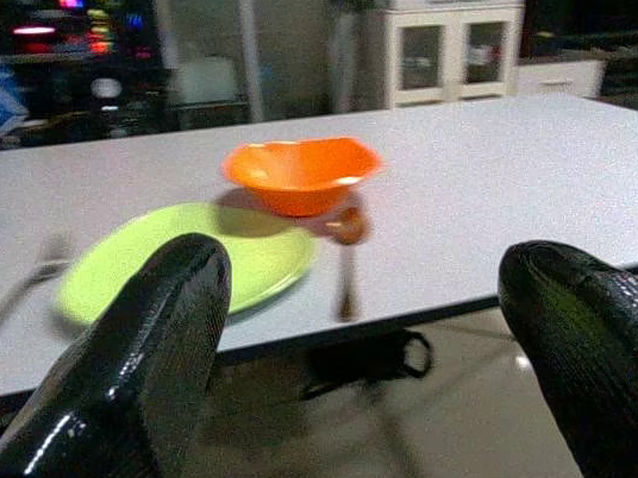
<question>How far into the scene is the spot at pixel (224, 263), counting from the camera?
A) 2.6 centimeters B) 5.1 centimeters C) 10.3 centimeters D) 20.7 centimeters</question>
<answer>C</answer>
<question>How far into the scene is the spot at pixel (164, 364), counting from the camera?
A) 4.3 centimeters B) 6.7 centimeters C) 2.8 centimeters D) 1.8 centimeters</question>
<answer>B</answer>
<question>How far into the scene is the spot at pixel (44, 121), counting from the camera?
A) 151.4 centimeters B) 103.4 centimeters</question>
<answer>B</answer>
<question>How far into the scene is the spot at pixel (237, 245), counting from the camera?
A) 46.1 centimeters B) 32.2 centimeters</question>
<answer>A</answer>
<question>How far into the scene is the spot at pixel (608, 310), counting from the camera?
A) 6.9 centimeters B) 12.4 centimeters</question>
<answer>A</answer>
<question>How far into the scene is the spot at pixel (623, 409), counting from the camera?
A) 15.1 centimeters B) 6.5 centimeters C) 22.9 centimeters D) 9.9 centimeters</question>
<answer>B</answer>
